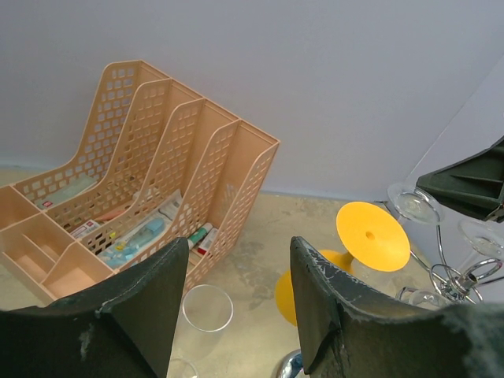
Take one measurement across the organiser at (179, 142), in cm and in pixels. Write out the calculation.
Physical size ≈ 41.1 cm
Opposite edges: (38, 296), (225, 110)
Size in pixels = √((225 − 38)² + (296 − 110)²) = 264 px
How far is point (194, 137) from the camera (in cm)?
58.7
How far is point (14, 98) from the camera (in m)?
0.582
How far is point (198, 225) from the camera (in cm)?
64.3
